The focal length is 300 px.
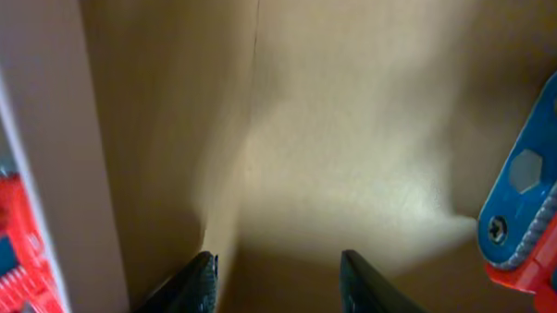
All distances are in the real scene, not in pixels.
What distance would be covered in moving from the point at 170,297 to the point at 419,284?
0.481ft

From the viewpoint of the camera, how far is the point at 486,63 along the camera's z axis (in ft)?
0.37

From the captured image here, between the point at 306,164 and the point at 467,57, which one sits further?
the point at 306,164

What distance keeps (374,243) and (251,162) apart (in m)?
0.08

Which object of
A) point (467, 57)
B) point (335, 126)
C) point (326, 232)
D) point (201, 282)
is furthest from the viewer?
point (326, 232)

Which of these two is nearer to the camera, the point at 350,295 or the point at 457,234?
the point at 350,295

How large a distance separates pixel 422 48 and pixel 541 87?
46mm

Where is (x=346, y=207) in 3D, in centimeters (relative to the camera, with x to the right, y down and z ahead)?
(3.5, 2.7, 15.6)

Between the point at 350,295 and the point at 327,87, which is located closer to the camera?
the point at 350,295

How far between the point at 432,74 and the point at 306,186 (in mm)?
76

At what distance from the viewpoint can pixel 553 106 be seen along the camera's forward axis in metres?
0.10

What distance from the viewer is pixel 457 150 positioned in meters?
0.13

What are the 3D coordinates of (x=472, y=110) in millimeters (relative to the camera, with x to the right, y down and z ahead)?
(79, -19, 121)

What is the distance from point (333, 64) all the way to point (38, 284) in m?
0.17

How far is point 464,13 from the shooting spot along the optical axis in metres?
0.11

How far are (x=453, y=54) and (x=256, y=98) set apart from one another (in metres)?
0.08

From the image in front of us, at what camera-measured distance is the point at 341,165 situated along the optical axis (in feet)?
0.48

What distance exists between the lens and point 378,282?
2.75 inches

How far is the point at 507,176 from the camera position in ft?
0.39

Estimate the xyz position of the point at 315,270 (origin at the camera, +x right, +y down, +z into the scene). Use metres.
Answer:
(0.021, 0.065, 0.171)

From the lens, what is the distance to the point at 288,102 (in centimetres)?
13.7

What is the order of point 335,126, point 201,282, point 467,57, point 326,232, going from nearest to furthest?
point 201,282
point 467,57
point 335,126
point 326,232

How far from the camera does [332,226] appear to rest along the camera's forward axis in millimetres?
162
